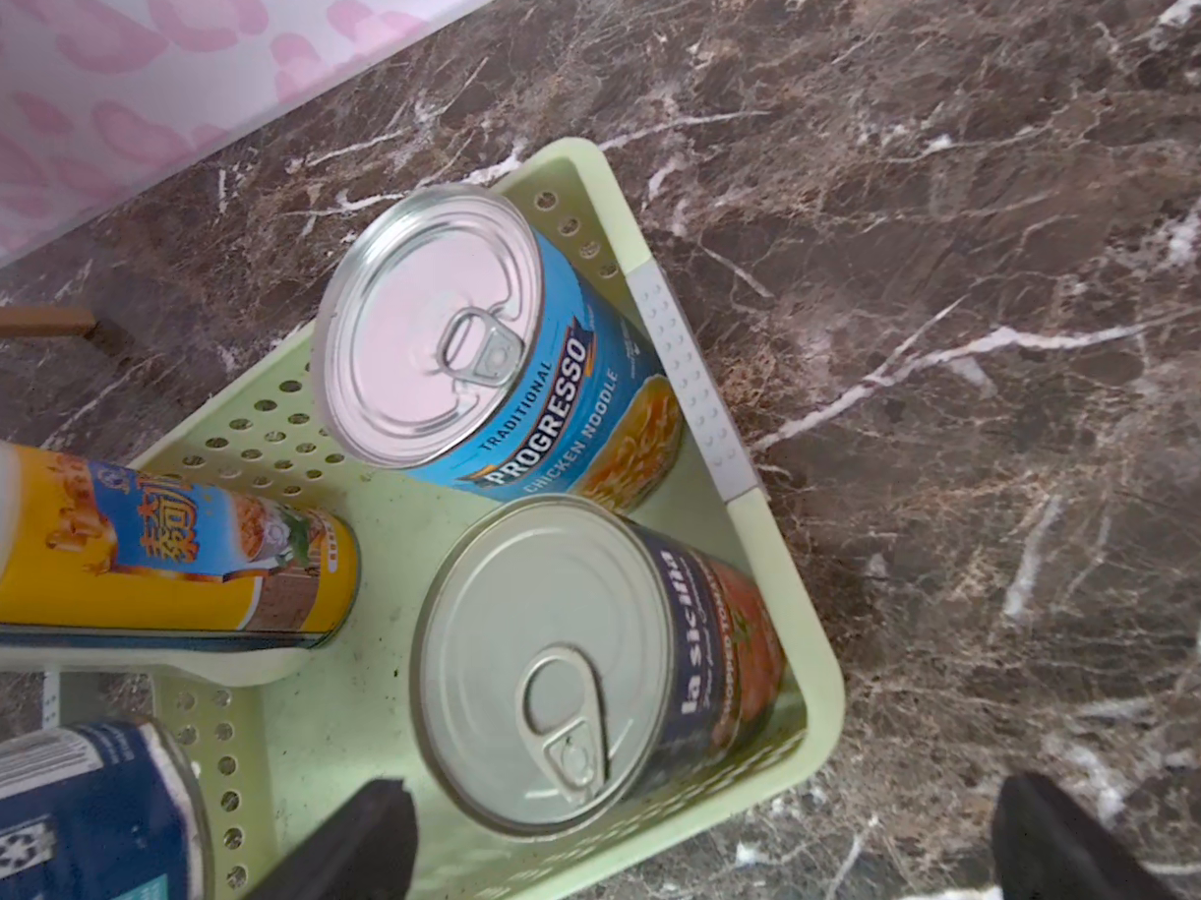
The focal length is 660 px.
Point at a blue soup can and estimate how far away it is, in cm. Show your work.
Pixel: (489, 384)
Endpoints: (401, 470), (585, 281)
Size in pixels = √((585 - 401)² + (470 - 281)²) = 264 px
Physical size ≈ 7.6 cm
Depth = focal length · physical size / size in pixels = 660 · 7.6 / 264 = 19.0 cm
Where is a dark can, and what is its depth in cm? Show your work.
Pixel: (600, 663)
Endpoints: (510, 505), (648, 793)
Size in pixels = √((648 - 510)² + (793 - 505)²) = 319 px
Physical size ≈ 7.4 cm
Depth = focal length · physical size / size in pixels = 660 · 7.4 / 319 = 15.3 cm
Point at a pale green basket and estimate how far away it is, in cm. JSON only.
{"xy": [285, 745], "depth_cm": 32.1}
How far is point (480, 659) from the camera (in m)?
0.168
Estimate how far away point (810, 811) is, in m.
0.230
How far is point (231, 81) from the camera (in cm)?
48.4
